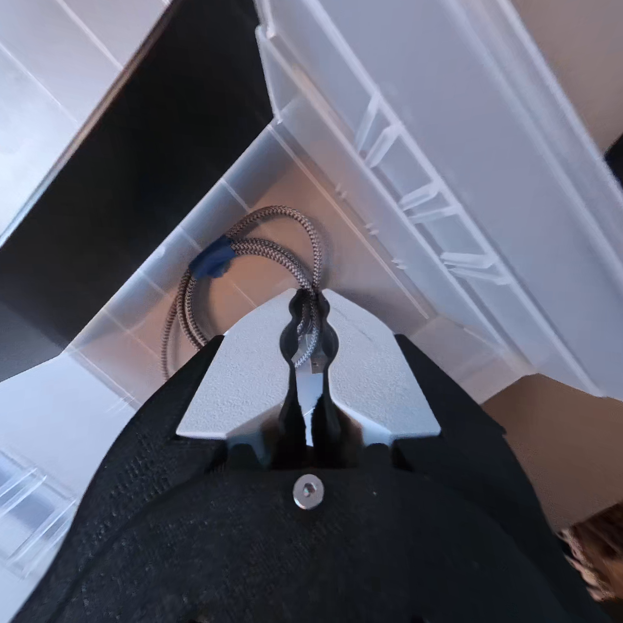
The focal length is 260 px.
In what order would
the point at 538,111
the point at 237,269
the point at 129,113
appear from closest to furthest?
the point at 538,111, the point at 129,113, the point at 237,269

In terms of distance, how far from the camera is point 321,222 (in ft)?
0.45

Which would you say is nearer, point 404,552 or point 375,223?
point 404,552

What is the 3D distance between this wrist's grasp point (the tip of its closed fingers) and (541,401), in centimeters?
15.5

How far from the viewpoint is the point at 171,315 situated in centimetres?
15.3

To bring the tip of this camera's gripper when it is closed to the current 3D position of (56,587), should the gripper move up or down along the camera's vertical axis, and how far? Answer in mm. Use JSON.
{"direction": "down", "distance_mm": 54}

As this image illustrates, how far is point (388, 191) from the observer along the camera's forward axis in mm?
86

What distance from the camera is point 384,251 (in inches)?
5.52

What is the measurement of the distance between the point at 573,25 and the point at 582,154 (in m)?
0.15

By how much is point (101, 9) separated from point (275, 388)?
0.600 feet

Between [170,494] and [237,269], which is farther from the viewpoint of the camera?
[237,269]

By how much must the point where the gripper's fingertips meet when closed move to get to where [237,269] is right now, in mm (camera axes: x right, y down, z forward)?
(-40, -14, 1)

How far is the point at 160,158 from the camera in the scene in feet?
0.29

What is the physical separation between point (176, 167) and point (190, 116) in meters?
0.02

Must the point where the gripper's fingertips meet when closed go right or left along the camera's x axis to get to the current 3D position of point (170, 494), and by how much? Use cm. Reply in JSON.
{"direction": "left", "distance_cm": 2.6}

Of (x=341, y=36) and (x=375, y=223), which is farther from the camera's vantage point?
(x=375, y=223)

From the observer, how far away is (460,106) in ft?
0.14

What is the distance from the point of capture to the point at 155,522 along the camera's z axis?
0.04 metres

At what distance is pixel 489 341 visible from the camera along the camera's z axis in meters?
0.11

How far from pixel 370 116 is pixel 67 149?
2.91 inches

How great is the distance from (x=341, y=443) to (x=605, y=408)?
0.603 ft

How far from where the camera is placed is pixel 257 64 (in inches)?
3.42

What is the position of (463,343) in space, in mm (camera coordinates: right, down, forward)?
(69, 15, 119)

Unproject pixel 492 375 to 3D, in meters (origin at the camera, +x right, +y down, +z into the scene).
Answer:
(0.073, 0.026, 0.105)

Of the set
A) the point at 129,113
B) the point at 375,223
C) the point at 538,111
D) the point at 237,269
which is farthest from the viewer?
the point at 237,269

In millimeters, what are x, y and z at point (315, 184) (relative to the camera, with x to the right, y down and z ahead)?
(2, -64, 133)
